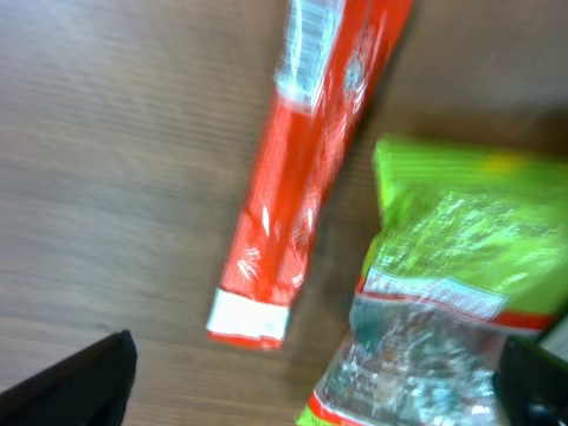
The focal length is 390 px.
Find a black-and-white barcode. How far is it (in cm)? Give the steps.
Location: (301, 69)
Edge pixels: (285, 46), (329, 55)
Size in the image = sqrt((329 - 285)**2 + (55 - 46)**2) = 45 px
Physical size ~ 1.3 cm
Depth = focal length * physical size / size in the image = 390 * 1.3 / 45 = 11.3 cm
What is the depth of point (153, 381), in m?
0.191
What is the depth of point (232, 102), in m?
0.130
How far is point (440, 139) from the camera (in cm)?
13.6
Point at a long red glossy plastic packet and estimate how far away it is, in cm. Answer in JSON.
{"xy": [342, 33], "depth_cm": 11.3}
